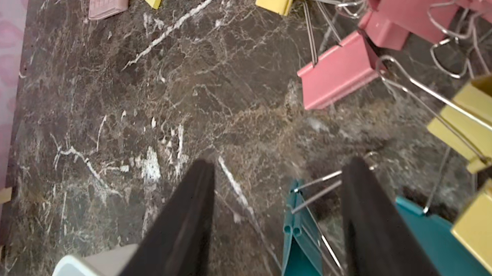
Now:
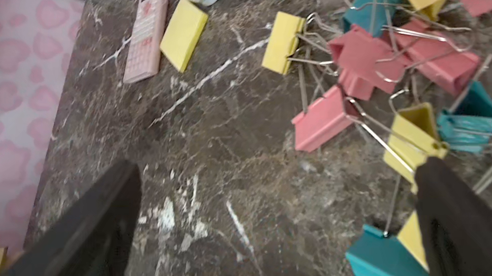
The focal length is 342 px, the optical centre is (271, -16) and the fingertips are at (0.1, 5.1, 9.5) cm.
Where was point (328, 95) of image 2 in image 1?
[345, 42]
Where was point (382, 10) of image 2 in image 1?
out of view
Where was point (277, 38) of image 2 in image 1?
out of view
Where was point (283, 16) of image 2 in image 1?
out of view
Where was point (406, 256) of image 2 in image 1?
[461, 251]
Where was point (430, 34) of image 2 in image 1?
out of view
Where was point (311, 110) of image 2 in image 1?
[323, 60]
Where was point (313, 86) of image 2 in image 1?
[323, 29]
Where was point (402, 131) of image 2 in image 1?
[471, 105]
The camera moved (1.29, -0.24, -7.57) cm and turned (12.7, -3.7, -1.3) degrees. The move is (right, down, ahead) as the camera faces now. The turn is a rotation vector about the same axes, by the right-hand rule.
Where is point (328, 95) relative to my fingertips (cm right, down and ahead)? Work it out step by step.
Same point in image 1: (345, 42)
Lens distortion: small
Without the rotation = (345, 42) rotated by (-12.7, 3.7, 1.3) degrees = (372, 128)
Shift in x = 372 - 328 = 44 px
Pixels from centre = 372 - 271 = 101 px
Depth = (focal length * move right - pixels from centre * move ahead) / shift = (342 * 1.29 - 101 * (-7.57)) / 44 = (441.18 - (-764.57)) / 44 = 1205.75 / 44 = 27.4 cm
Right of the camera ≈ 4.5 cm
Down from the camera ≈ 8.3 cm
Offset = (right, down, depth) - fingertips = (4.5, 8.3, 27.4) - (0.1, 5.1, 9.5) = (4.4, 3.2, 17.9) cm
Would the fingertips close on that exact spot? no
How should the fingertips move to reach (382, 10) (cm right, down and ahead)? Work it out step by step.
Same point in image 1: out of view, so can't triangulate
Depth ≈ 24.6 cm
Right of the camera ≈ 8.0 cm
Down from the camera ≈ 1.7 cm
Offset = (right, down, depth) - fingertips = (8.0, 1.7, 24.6) - (0.1, 5.1, 9.5) = (7.9, -3.4, 15.1) cm
Would the fingertips close on that exact spot? no
